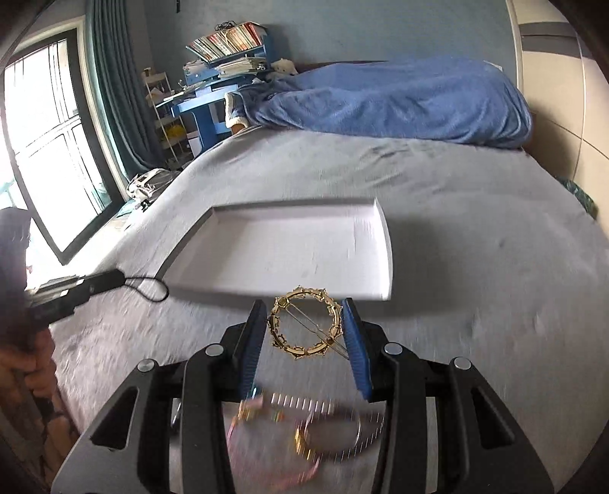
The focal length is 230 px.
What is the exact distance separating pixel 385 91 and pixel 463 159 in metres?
0.47

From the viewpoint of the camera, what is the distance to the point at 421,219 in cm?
35.0

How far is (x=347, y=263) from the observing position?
0.30 meters

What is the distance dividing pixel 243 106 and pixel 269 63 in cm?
73.2

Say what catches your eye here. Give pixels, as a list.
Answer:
- window (49,144)
- gold ring-shaped hair clip (304,326)

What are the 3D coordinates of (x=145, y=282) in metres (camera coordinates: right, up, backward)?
(-0.261, -0.055, -0.328)

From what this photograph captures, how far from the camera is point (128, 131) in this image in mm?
1352

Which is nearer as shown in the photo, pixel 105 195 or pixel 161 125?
pixel 105 195

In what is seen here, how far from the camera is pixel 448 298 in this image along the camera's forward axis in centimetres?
23.0

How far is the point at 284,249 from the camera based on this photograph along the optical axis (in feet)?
1.11

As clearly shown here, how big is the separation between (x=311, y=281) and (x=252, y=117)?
3.130 feet

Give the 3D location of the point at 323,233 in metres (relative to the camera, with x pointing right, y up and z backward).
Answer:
(0.032, 0.024, -0.351)

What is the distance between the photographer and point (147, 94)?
1.42 metres

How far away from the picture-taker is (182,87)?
4.052 feet

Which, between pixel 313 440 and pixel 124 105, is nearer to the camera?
pixel 313 440

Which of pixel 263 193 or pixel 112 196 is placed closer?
pixel 263 193

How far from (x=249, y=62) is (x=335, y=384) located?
4.699ft

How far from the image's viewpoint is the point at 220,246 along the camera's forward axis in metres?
0.37
